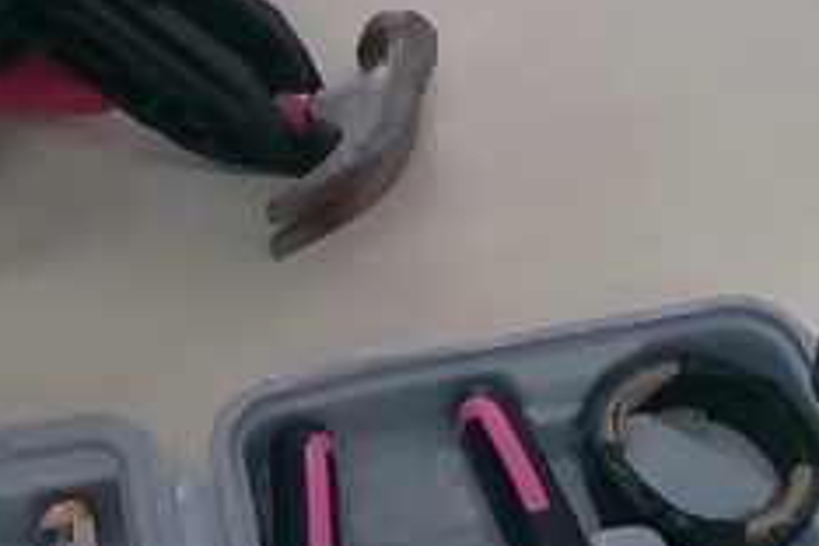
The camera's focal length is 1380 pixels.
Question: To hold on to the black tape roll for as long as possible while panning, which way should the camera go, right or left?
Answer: right

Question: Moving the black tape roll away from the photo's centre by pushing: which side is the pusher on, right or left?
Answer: left

